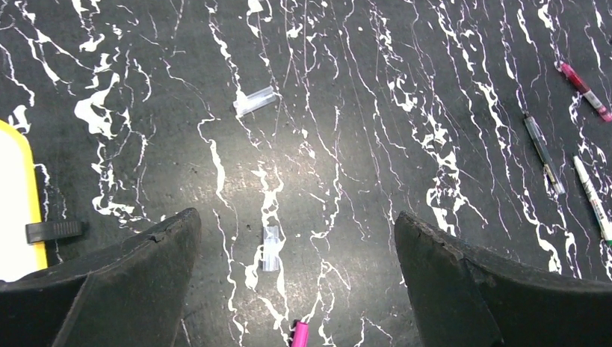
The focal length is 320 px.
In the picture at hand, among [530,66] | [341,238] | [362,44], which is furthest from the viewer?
[530,66]

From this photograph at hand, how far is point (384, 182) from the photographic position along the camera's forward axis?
13.74 inches

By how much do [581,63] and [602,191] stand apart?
0.196m

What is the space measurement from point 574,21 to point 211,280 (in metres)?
0.640

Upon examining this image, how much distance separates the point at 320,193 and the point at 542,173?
0.318m

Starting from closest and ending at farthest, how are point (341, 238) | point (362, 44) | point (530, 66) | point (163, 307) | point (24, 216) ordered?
point (163, 307), point (24, 216), point (341, 238), point (362, 44), point (530, 66)

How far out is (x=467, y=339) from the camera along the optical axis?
3.32 inches

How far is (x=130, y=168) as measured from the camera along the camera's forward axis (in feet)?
0.891

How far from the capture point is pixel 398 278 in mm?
336

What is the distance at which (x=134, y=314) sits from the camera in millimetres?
90

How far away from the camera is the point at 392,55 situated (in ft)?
1.249

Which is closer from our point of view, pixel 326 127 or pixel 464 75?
pixel 326 127

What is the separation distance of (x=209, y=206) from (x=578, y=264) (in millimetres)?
475

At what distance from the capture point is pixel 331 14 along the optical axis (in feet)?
1.189

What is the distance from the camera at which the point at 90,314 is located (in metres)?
0.071

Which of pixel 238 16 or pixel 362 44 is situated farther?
pixel 362 44

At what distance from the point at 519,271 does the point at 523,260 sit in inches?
15.34

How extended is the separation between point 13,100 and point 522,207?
54.0cm

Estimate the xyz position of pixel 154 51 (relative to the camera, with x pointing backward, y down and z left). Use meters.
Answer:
(-0.293, -0.112, 0.139)

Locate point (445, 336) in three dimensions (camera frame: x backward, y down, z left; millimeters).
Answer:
(-97, 49, -42)

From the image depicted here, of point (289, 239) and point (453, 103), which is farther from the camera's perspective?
point (453, 103)

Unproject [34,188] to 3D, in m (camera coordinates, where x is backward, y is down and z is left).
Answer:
(-0.220, 0.010, 0.189)

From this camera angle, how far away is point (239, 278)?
0.286m
